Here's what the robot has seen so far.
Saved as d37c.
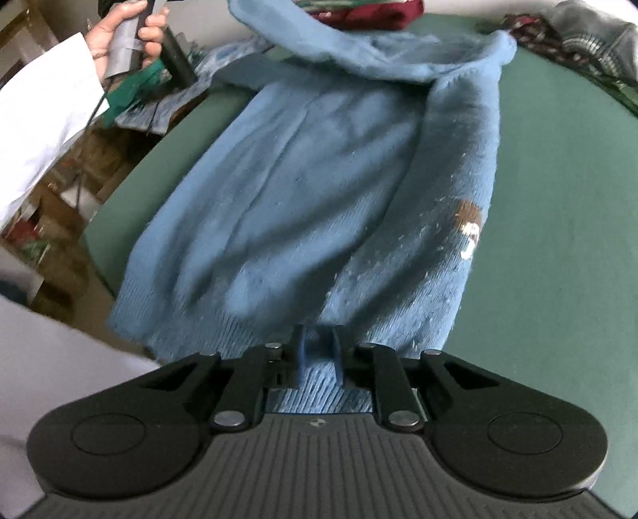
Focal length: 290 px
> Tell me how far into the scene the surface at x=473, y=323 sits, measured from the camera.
approx. 14.4cm
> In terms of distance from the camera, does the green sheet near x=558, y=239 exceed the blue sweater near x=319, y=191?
no
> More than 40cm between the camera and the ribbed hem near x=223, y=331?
no
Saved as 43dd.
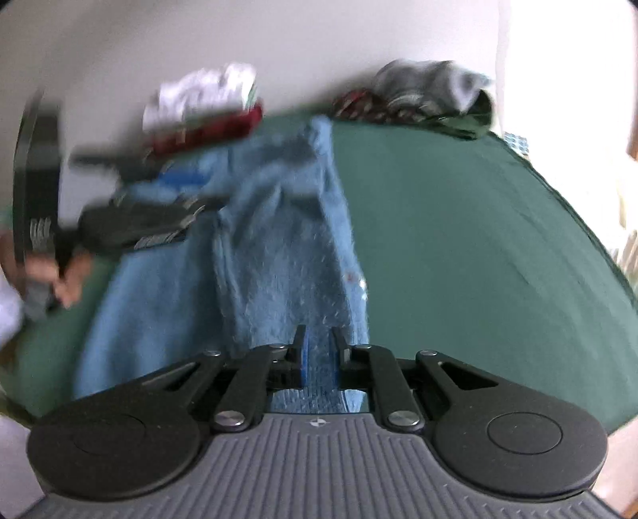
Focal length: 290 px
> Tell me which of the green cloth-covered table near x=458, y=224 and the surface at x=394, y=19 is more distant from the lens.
the surface at x=394, y=19
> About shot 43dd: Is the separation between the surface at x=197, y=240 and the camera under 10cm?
no
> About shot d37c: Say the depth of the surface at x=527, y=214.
approx. 16.5cm
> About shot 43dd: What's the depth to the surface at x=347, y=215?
approx. 30.9cm
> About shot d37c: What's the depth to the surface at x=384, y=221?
approx. 18.5cm
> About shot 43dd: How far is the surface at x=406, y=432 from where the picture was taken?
approx. 5.0cm
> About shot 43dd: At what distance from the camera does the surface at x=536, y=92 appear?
approx. 55.5cm
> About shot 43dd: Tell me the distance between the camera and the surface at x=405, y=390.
approx. 6.6cm
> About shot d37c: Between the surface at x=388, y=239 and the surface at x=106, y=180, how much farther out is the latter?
approx. 81.4cm
